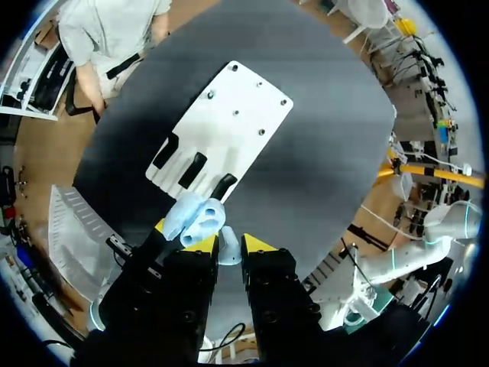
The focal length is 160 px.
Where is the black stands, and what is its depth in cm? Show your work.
Location: (192, 169)
Edge pixels: (182, 187), (203, 154)
Size in pixels = √((203 - 182)² + (187 - 154)²) = 39 px
Real size ≈ 6.7 cm
Depth = focal length · real size / size in pixels = 160 · 6.7 / 39 = 27.5 cm
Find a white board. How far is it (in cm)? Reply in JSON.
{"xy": [229, 115], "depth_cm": 28.8}
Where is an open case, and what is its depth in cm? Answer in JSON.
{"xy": [195, 217], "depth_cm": 13.0}
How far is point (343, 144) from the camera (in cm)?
32.5
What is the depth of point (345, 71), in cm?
30.5
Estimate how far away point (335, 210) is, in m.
0.343
